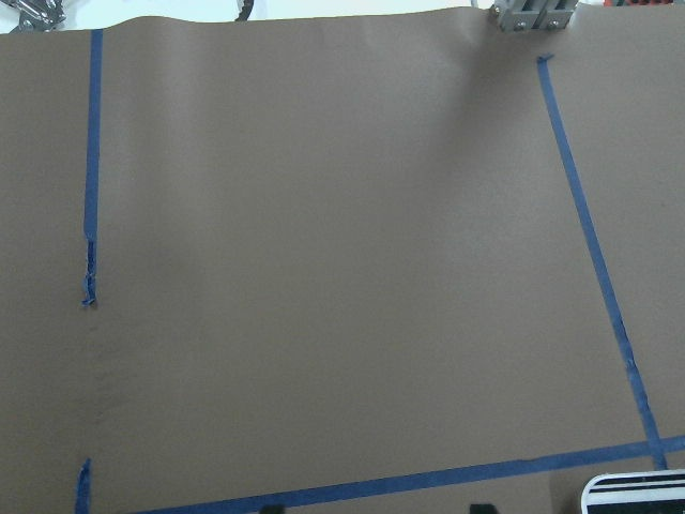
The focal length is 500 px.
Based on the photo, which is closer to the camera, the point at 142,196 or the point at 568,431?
the point at 568,431

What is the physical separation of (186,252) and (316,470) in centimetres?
18.8

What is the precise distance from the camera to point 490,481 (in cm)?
34.8

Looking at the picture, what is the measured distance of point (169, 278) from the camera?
14.97 inches

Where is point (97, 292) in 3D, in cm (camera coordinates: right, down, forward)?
(-18.4, 2.5, 37.4)

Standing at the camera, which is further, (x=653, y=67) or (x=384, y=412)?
(x=653, y=67)

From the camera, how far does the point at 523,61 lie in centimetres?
46.2

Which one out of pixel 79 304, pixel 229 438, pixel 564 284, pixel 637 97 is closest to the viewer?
pixel 229 438

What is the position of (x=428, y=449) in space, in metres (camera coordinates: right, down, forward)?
(0.061, 0.134, 0.352)

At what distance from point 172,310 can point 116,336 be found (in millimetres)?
44

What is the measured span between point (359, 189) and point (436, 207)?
6.6 centimetres

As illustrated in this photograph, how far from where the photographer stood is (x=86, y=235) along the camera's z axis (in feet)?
1.270

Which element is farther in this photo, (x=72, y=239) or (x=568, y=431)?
(x=72, y=239)

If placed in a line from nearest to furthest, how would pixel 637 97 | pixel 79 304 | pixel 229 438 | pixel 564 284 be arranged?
pixel 229 438 → pixel 79 304 → pixel 564 284 → pixel 637 97

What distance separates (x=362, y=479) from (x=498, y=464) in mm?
97

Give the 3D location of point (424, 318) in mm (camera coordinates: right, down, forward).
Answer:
(62, 45, 382)

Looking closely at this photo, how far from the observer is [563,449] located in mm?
357

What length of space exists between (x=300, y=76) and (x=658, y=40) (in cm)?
35.2

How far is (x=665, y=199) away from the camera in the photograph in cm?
42.7

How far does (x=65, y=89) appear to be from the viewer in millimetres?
427

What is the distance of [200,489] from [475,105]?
1.244 feet

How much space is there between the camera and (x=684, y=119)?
0.455 m

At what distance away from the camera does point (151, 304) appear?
0.373m
